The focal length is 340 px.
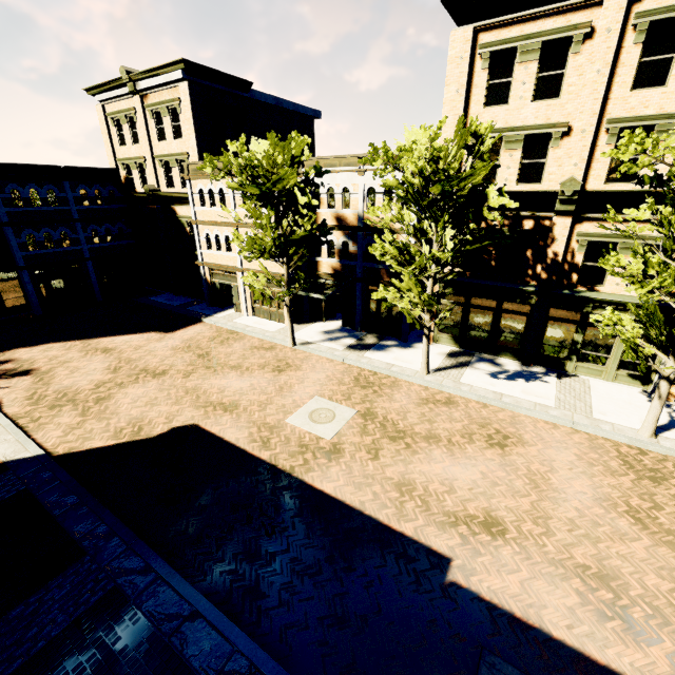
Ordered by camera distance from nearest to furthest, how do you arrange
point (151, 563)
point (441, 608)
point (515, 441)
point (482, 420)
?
point (441, 608), point (151, 563), point (515, 441), point (482, 420)

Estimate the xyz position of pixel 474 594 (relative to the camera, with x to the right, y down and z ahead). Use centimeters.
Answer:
(298, 560, 736)

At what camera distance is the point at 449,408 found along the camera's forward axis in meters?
13.7

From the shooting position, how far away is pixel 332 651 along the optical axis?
645cm

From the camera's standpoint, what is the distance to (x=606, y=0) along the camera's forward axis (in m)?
11.4

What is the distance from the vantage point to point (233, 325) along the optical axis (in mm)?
21953

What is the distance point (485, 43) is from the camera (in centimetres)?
1345

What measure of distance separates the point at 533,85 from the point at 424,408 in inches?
530

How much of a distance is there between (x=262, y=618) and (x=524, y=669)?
16.6ft

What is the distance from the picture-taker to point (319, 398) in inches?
567

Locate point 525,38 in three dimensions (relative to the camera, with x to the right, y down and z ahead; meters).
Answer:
(7.14, -11.34, 12.80)

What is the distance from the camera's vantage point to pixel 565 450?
11.4 m

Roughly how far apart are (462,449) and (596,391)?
7694mm

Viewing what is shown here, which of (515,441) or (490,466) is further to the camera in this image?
(515,441)

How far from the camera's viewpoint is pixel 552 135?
1353cm

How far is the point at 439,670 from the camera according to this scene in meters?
6.19

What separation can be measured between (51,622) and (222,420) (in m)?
6.86

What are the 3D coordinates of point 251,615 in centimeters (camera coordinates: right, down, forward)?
(-178, 576, 700)

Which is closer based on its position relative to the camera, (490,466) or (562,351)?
(490,466)

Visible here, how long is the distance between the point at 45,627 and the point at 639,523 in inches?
550

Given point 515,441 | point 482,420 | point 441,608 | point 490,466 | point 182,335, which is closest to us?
point 441,608

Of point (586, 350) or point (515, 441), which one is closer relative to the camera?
point (515, 441)

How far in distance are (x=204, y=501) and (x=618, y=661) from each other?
382 inches
